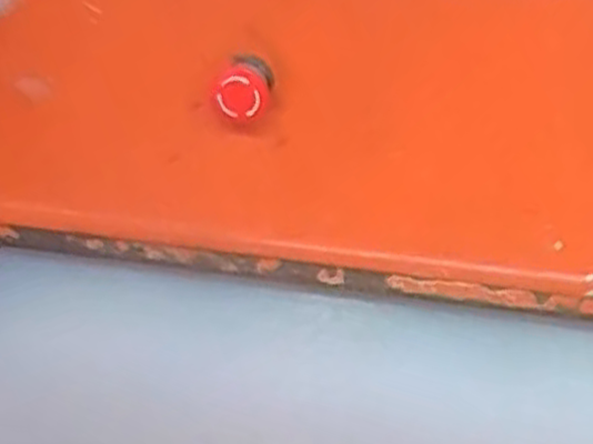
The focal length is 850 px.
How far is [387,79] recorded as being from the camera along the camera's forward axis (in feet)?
1.796

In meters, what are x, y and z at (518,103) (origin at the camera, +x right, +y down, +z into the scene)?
(0.144, -0.077, 0.555)

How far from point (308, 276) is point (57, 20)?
252 millimetres

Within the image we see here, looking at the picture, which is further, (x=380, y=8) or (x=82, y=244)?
(x=82, y=244)

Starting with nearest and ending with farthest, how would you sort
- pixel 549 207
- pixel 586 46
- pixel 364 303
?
pixel 586 46
pixel 549 207
pixel 364 303

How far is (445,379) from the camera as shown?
0.634 m

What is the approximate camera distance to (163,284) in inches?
25.15

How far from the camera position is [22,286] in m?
0.649

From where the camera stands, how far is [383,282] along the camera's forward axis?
0.611m

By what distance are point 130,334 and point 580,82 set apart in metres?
0.364

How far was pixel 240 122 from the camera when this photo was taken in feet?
1.844

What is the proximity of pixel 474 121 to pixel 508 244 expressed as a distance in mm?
92

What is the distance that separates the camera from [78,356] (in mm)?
634

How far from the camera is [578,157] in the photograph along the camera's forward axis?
55.9 cm

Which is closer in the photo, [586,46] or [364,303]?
[586,46]

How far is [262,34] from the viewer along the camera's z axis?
54.2 cm

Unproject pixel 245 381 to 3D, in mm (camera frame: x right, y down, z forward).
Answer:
(-39, 122, 646)

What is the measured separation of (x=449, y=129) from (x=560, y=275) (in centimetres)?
13.0

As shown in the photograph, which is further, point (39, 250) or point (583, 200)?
point (39, 250)

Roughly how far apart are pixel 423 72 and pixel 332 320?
0.682 feet

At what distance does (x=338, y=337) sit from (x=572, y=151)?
0.221 meters

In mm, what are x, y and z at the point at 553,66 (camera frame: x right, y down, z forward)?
(161, -98, 533)

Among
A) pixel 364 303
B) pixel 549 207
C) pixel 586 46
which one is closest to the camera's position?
pixel 586 46
